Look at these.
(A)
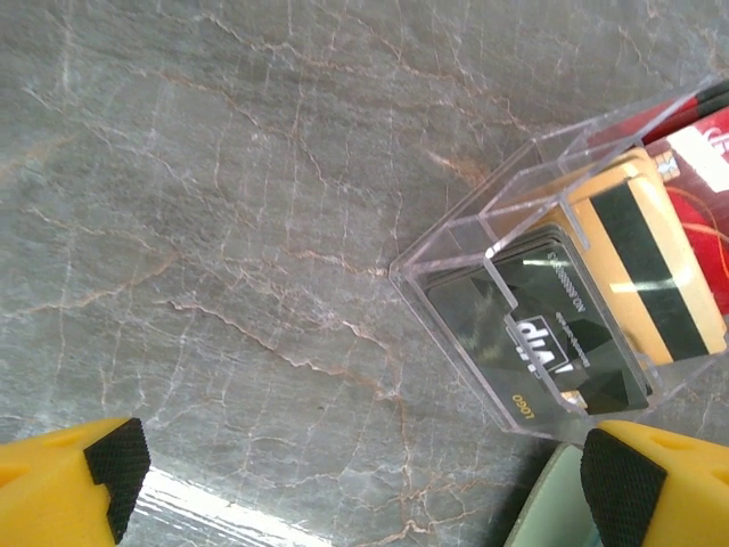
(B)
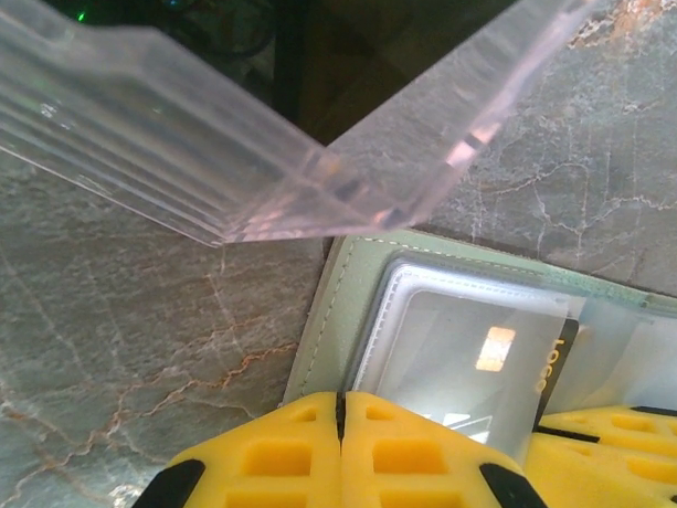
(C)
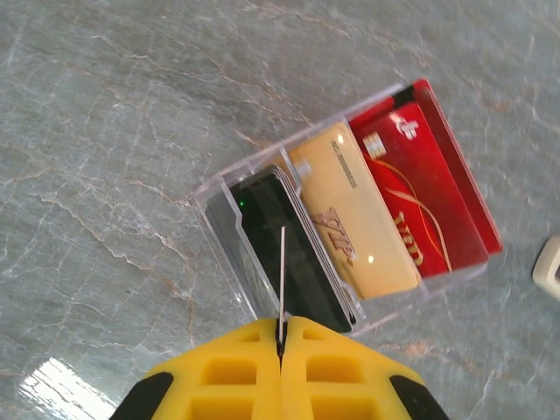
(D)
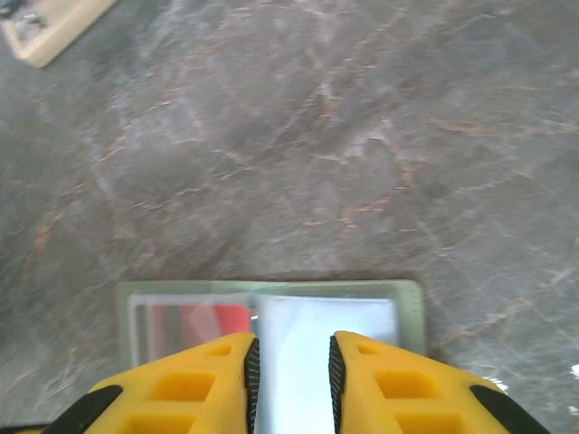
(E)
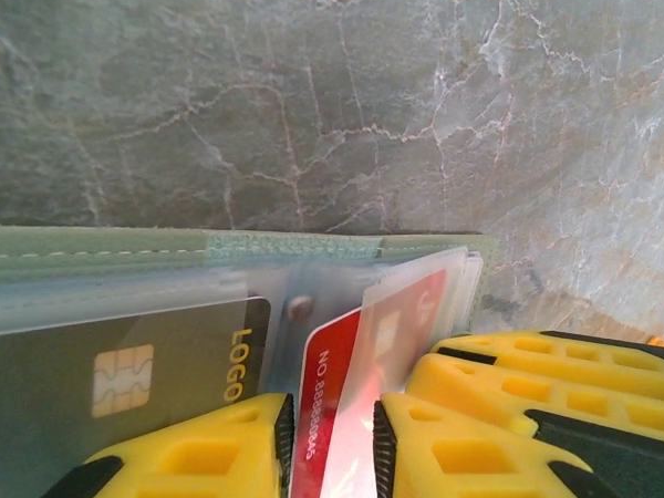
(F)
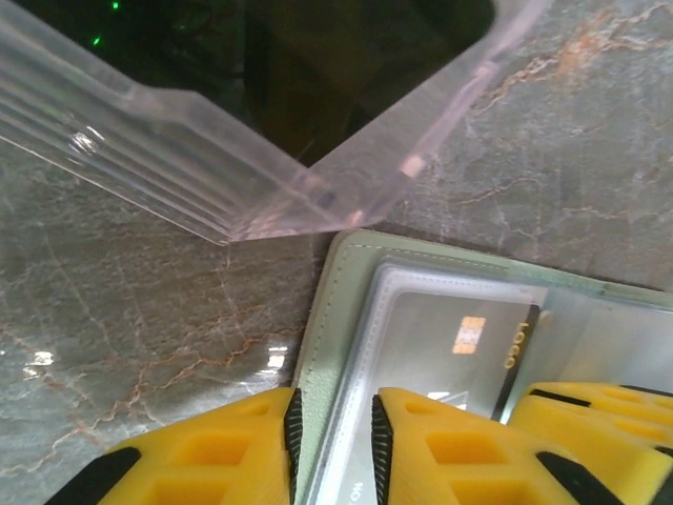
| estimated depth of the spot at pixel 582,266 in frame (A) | 157mm. |
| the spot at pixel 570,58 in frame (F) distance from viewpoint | 109mm. |
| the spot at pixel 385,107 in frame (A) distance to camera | 178mm. |
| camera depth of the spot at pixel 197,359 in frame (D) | 73mm. |
